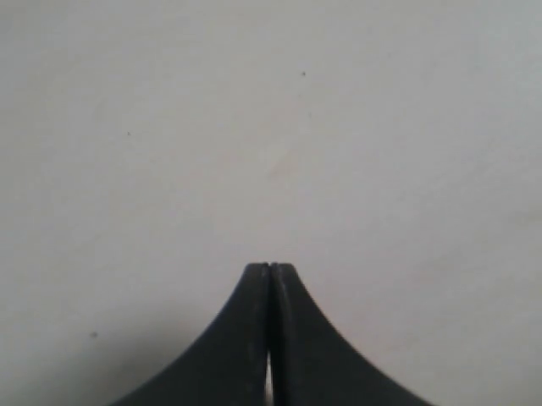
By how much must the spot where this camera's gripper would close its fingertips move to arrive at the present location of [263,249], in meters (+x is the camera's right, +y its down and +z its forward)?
(-0.004, -0.009, 0.029)

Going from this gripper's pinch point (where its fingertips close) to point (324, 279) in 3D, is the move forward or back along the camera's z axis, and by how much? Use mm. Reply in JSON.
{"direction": "forward", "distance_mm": 26}

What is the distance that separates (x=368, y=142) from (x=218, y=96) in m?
0.058

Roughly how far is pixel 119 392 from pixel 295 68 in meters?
0.131

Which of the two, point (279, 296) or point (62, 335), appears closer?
point (279, 296)

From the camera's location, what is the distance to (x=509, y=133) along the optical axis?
0.150 meters

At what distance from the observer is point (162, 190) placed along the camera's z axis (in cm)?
15.3

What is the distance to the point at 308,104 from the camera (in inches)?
6.10

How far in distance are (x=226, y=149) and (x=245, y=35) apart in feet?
0.146

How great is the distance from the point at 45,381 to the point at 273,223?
0.314 ft

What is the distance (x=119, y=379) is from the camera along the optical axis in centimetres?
14.5

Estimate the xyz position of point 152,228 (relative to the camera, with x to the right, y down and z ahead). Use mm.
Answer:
(-42, 16, 151)

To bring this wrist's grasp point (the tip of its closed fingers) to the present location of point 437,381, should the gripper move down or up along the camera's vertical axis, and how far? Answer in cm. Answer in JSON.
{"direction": "down", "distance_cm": 3.4}

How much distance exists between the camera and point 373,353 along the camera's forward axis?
0.467ft

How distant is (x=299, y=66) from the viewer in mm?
157

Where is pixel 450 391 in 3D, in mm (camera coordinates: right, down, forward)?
(60, 69, 140)

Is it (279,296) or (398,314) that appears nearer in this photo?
(279,296)

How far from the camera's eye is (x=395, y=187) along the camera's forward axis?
14.9 cm

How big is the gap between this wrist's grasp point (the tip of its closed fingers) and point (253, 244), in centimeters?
3.2

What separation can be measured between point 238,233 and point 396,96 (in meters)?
0.077

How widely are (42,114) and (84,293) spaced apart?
6.9 centimetres

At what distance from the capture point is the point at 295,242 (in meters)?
0.148

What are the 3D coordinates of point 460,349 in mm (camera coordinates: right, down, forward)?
(64, 56, 141)

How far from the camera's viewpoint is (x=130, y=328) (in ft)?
0.481
